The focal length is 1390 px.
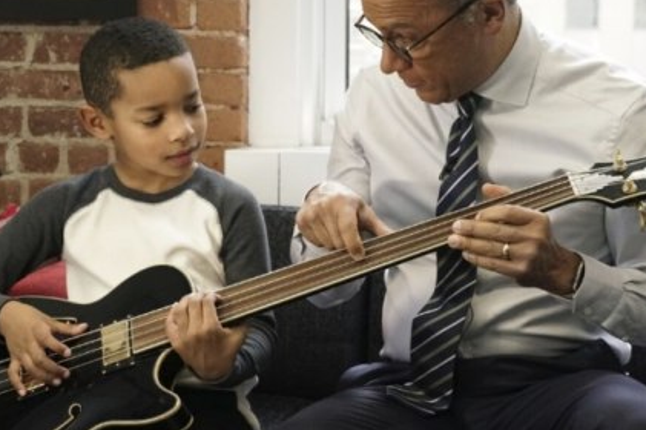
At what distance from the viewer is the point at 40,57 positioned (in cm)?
311

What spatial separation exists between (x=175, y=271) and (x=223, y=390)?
23 centimetres

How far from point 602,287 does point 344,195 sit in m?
0.40

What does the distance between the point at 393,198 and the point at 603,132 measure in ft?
1.23

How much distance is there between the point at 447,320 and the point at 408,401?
14 cm

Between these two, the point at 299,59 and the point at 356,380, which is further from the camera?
the point at 299,59

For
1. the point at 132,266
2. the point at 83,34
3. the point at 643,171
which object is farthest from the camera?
the point at 83,34

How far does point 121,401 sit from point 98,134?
519 mm

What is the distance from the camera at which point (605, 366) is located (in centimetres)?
222

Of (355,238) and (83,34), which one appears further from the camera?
(83,34)

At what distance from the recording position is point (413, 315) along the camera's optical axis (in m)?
2.27

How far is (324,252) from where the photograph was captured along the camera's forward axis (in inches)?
87.6

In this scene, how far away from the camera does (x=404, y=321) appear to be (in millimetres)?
2289

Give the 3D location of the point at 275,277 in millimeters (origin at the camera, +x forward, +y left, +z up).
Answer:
(2052, 70, -92)

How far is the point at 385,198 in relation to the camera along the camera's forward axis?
233 cm

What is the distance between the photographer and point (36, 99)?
3121mm

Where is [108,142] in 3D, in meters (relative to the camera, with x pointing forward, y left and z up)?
(3.08, 0.48, 0.16)

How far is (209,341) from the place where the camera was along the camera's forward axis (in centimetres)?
203

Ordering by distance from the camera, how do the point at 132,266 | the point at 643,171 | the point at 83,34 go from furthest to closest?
the point at 83,34 > the point at 132,266 > the point at 643,171

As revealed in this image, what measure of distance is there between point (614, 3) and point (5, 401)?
1.66 meters

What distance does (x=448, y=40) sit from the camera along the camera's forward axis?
6.89ft

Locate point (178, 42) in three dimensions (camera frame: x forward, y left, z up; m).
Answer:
(2.32, 0.24, 0.29)

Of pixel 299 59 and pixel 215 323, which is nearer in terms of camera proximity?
pixel 215 323
